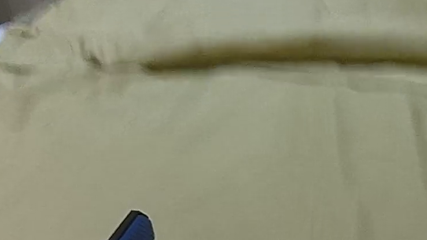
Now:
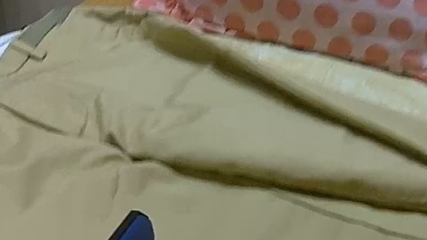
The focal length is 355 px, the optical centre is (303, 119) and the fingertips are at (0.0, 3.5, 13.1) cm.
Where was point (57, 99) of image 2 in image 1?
[47, 47]
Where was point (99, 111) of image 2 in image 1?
[82, 43]
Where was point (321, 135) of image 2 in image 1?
[292, 9]
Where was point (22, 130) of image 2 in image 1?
[17, 76]
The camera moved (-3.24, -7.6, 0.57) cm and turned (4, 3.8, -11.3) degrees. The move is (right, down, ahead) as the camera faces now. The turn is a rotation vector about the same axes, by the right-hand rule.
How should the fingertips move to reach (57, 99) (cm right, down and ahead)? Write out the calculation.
Same point in image 1: (47, 47)
Lens distortion: too large to triangulate
Depth ≈ 23.9 cm
Right of the camera ≈ -20.1 cm
Down from the camera ≈ -1.6 cm
From the fingertips = (right, down, depth) - fingertips = (-20.1, -1.6, 23.9) - (0.0, 3.5, 13.1) = (-20.1, -5.1, 10.8) cm
If I closed now, would that point be between the fingertips? no
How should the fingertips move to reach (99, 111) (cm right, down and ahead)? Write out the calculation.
Same point in image 1: (82, 43)
Lens distortion: too large to triangulate
Depth ≈ 24.1 cm
Right of the camera ≈ -15.7 cm
Down from the camera ≈ -0.6 cm
From the fingertips = (right, down, depth) - fingertips = (-15.7, -0.6, 24.1) - (0.0, 3.5, 13.1) = (-15.7, -4.1, 11.0) cm
If I closed now, would that point be between the fingertips? no
